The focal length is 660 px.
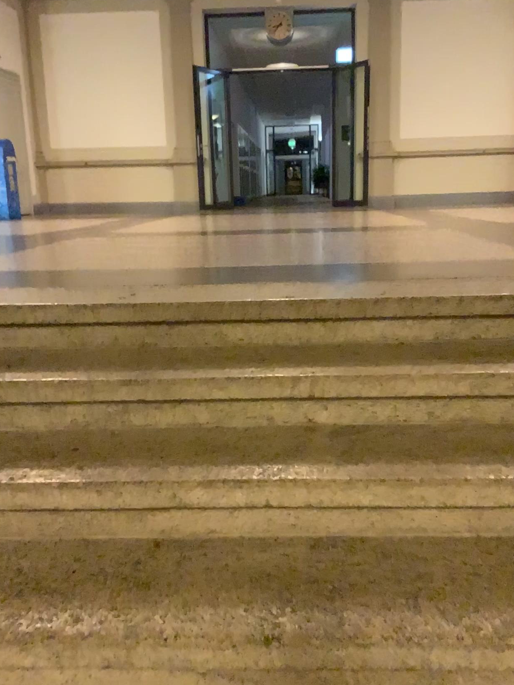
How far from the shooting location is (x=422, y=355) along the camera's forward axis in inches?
77.6

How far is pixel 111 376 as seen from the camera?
6.09ft

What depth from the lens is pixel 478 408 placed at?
179cm

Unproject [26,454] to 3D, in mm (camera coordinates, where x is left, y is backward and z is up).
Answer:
(600, -1743, -293)

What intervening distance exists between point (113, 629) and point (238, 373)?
0.76 meters

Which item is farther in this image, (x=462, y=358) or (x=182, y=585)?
(x=462, y=358)

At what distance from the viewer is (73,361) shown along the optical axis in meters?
2.06

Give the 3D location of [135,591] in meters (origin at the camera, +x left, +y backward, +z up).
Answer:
(0.25, -1.36, -0.51)

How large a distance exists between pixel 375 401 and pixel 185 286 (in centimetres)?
81

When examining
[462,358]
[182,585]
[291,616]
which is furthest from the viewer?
[462,358]

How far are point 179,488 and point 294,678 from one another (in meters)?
0.48

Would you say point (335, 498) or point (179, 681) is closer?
point (179, 681)

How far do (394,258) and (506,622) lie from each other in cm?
204

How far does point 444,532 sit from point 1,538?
103 centimetres

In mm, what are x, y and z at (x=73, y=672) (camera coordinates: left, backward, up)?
(349, -1280, -629)

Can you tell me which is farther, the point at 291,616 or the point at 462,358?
the point at 462,358

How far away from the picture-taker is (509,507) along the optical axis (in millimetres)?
1514

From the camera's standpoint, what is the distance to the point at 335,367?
1837mm

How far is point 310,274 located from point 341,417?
81 cm

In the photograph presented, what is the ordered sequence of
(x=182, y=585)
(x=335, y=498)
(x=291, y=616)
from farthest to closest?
(x=335, y=498), (x=182, y=585), (x=291, y=616)

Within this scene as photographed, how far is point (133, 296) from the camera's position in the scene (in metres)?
2.20

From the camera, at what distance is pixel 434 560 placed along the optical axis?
143cm

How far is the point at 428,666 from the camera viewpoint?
48.7 inches
